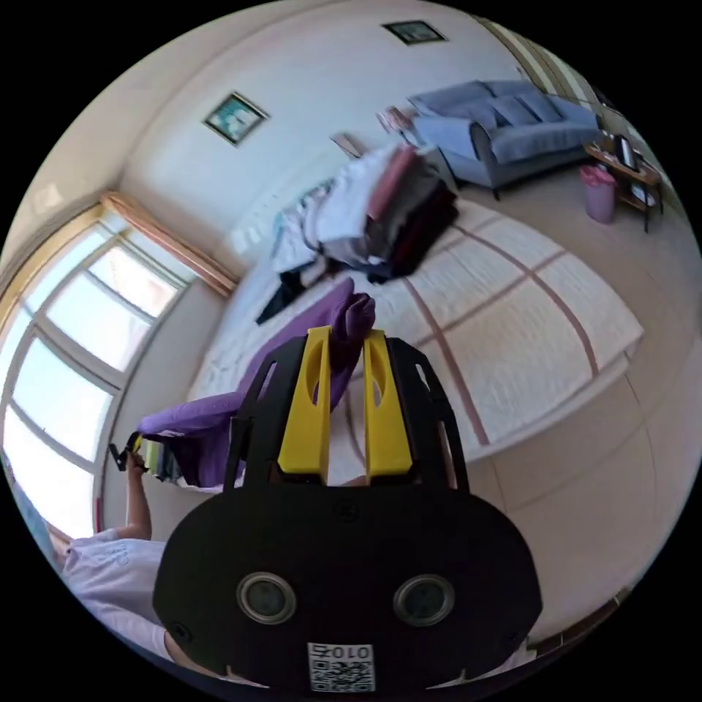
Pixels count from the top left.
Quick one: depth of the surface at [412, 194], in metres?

0.309 metres

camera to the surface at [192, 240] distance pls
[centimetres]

153.1 centimetres

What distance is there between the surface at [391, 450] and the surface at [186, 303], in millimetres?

2135 millimetres

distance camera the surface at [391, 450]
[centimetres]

6.5 centimetres

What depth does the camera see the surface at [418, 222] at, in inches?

13.6 inches

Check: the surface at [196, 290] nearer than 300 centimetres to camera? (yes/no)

Yes

